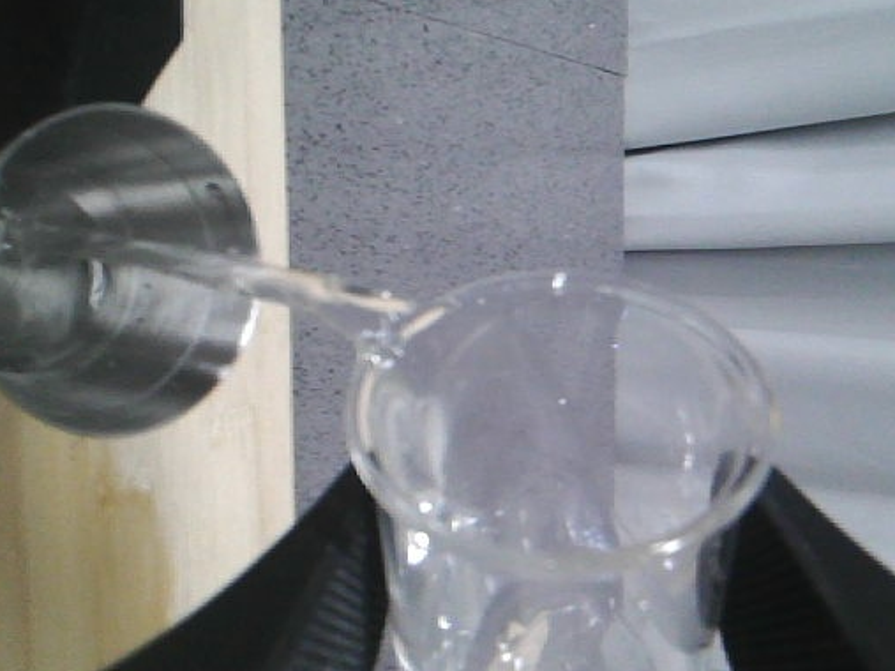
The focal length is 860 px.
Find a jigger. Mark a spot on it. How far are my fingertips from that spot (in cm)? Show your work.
Where the fingertips would meet: pixel (569, 521), depth ~ 11.7 cm
Jigger: pixel (119, 288), depth ~ 13.0 cm
Forward = object depth - fingertip depth = 13.0 - 11.7 = 1.3 cm
Right of the fingertips ~ -6.7 cm
Down from the fingertips ~ -3.2 cm
Distance = sqrt(forward**2 + right**2 + down**2) = sqrt(1.3**2 + (-6.7)**2 + (-3.2)**2) = 7.5 cm
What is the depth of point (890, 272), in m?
0.533
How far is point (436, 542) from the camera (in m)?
0.091
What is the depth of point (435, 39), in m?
0.414
